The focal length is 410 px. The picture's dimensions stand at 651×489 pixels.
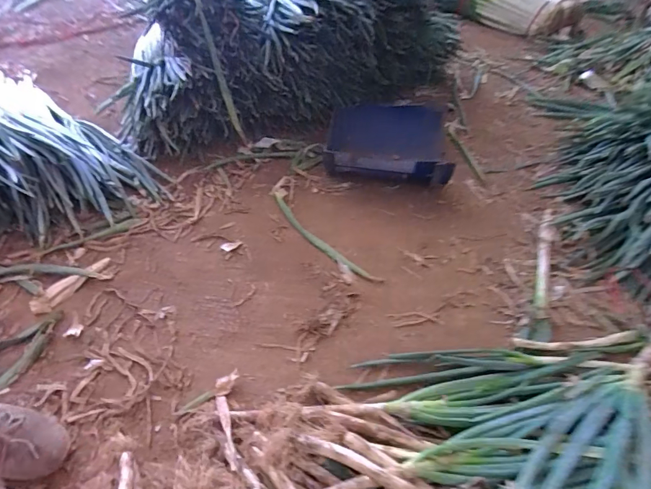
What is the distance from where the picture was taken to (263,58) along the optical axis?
146.4 centimetres

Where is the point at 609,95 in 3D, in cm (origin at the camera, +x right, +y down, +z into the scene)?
(141.9, -74.4, 203.8)

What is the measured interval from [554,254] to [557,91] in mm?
1228

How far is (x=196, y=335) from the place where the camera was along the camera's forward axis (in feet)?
2.937

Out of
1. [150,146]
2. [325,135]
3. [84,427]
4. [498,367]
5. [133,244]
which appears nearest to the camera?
[84,427]

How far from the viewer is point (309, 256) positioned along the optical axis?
42.55 inches

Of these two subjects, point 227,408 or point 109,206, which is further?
point 109,206

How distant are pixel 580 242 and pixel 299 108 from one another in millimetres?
1026

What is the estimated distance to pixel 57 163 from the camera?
112.5cm

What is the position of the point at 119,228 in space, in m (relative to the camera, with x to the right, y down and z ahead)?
(-0.560, -0.043, 1.113)

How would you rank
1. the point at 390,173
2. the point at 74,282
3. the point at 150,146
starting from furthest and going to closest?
the point at 150,146 → the point at 390,173 → the point at 74,282

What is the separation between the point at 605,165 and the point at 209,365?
55.92 inches

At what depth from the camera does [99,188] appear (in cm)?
115.0

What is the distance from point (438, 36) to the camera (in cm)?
175.5

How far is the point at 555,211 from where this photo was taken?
129.8 cm

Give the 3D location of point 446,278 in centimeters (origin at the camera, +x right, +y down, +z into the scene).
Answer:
(32.0, 8.9, 107.7)

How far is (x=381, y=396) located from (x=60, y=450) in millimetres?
571

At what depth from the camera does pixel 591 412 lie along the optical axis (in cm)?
78.7

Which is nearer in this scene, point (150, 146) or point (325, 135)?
point (150, 146)

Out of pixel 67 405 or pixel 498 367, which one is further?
pixel 498 367

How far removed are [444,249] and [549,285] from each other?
28.4 cm

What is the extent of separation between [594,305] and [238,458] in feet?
3.096

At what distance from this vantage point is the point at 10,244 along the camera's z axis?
1.046 metres
